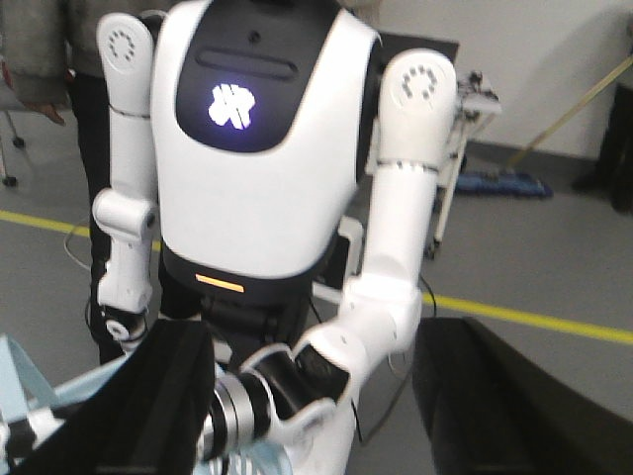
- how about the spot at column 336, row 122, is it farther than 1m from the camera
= No.
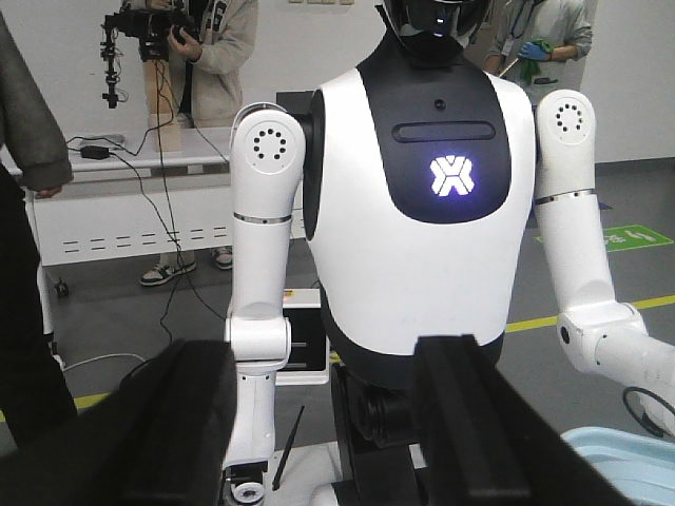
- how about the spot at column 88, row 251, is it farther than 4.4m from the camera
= No.
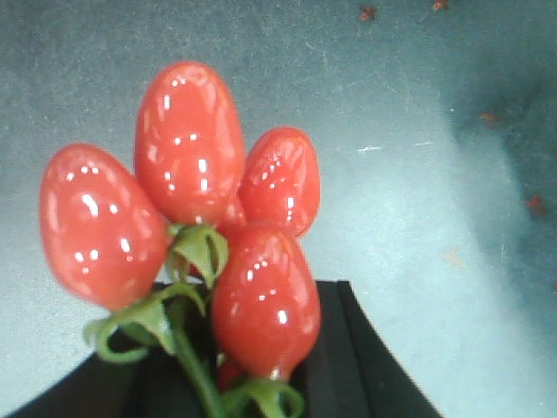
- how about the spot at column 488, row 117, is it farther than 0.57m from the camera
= No.
